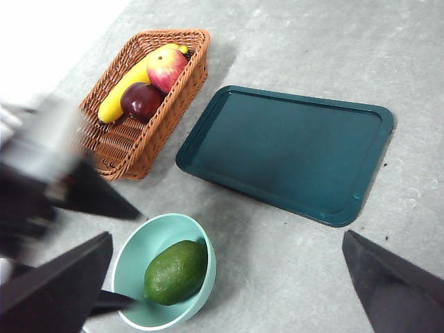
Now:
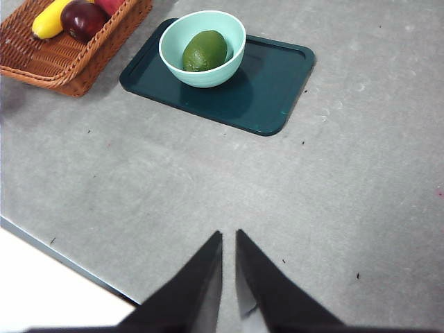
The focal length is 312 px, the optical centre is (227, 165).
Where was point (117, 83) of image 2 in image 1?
[174, 164]
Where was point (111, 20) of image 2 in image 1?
[164, 102]
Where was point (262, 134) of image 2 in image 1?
[331, 226]
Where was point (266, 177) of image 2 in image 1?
[339, 286]
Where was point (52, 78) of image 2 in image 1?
[110, 172]
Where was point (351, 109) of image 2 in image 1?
out of view
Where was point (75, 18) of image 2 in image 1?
[133, 102]
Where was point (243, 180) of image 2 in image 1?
[310, 288]
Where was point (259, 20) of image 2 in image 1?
[322, 76]
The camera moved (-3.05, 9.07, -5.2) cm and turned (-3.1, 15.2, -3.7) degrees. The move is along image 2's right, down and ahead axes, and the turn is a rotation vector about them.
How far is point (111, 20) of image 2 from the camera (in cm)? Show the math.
In image 1: (164, 102)
Lens distortion: small
With the camera's turn undone = (164, 102) rotated by (3.1, -15.2, 3.7) degrees = (75, 70)
Parallax in y = 70 − 20 = 50 px
Pixels from centre = 70 − 165 = -95 px
Depth = (focal length × move down − pixels from centre × move ahead) ÷ parallax = (312 × 9.07 − (-95) × (-5.2)) ÷ 50 = (2829.84 − 494) ÷ 50 = 2335.84 ÷ 50 = 46.7 cm
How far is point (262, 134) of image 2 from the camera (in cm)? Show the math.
In image 1: (331, 226)
Lens distortion: small
With the camera's turn undone = (331, 226) rotated by (3.1, -15.2, 3.7) degrees = (241, 210)
Parallax in y = 210 − 134 = 76 px
Pixels from centre = 210 − 165 = 45 px
Depth = (focal length × move down − pixels from centre × move ahead) ÷ parallax = (312 × 9.07 − 45 × (-5.2)) ÷ 76 = (2829.84 − (-234)) ÷ 76 = 3063.84 ÷ 76 = 40.3 cm
